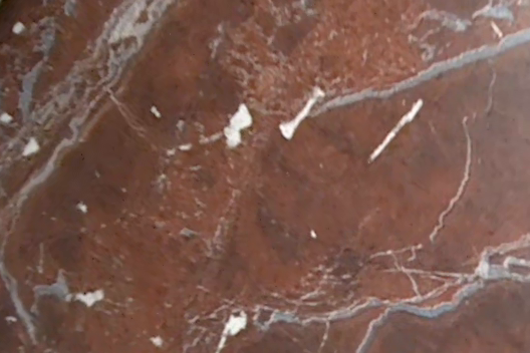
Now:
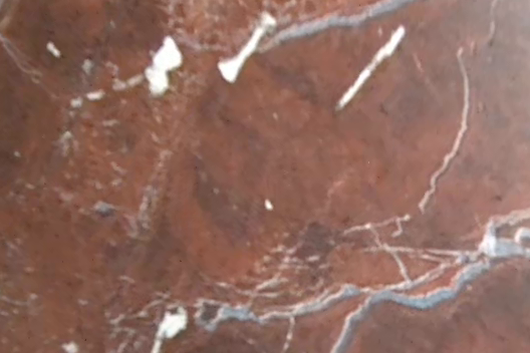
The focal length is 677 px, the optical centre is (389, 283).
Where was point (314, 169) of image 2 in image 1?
[349, 207]
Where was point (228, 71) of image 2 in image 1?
[286, 131]
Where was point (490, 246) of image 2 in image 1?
[484, 270]
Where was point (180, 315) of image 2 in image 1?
[241, 317]
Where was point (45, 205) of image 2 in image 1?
[143, 229]
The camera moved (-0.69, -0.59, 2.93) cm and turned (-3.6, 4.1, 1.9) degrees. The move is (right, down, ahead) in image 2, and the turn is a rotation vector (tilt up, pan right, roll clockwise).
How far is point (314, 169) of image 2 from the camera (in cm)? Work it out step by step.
In image 1: (349, 207)
Lens distortion: small, but non-square pixels can throw off triangulation
Depth by eye ~ 11.1 cm
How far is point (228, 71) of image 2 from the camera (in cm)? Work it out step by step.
In image 1: (286, 131)
Lens distortion: small, but non-square pixels can throw off triangulation
Depth by eye ~ 11.3 cm
